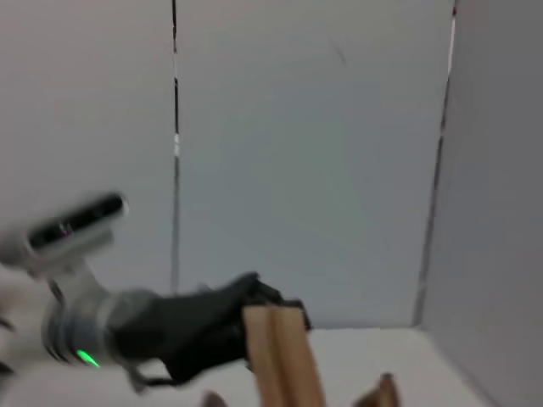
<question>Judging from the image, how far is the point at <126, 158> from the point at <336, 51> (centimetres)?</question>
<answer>33.6</answer>
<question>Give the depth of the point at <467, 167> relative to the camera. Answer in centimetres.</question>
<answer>73.3</answer>
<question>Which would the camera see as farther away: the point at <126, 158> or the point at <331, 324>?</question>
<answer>point at <331, 324></answer>
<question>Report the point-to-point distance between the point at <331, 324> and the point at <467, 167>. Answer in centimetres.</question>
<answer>33.1</answer>
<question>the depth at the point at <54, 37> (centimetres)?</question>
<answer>68.1</answer>
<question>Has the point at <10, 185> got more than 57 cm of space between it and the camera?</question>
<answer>Yes.</answer>
